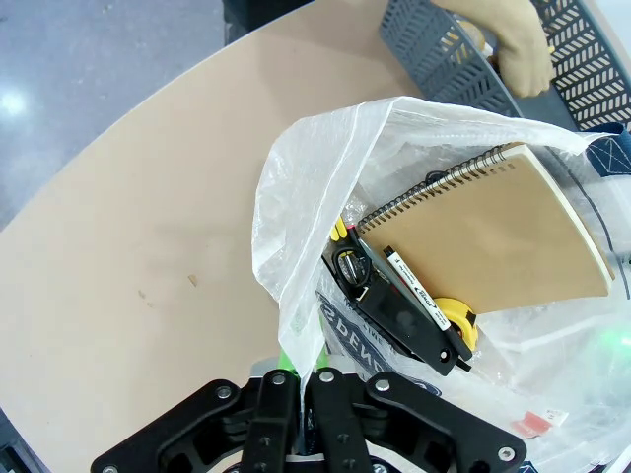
how far is the spiral notebook near (492, 231) from the spot at pixel (35, 385) in real life
Give it in cm. Roughly is fine. Digits only.
53
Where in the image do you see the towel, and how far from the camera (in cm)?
No towel visible
Camera distance of the spot at pixel (24, 119), in cm? Roughly is fine. Digits only.
113
How far is the spot at pixel (503, 371) away from the spot at pixel (48, 165), in cm? Roughly is fine. Digits only.
160
